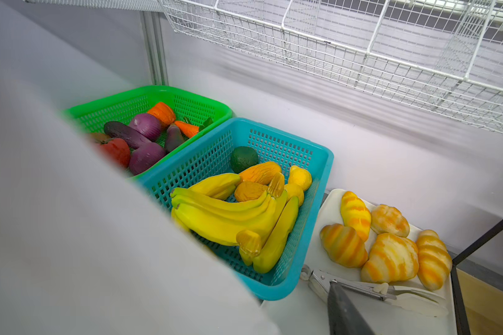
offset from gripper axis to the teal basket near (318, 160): 93 millimeters right and 98 millimeters down
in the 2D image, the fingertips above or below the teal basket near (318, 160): below
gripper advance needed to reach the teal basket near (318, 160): 391 millimeters
